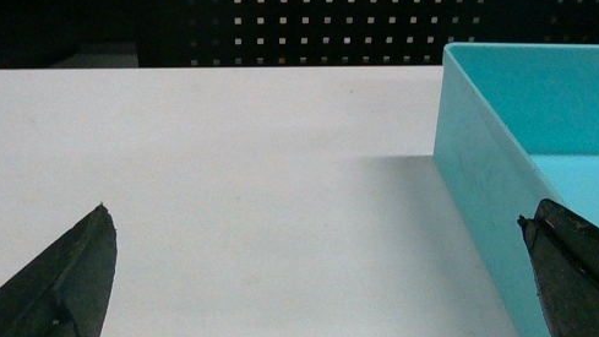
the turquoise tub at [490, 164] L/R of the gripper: right
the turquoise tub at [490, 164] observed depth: 309 mm
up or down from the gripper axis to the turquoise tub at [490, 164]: down
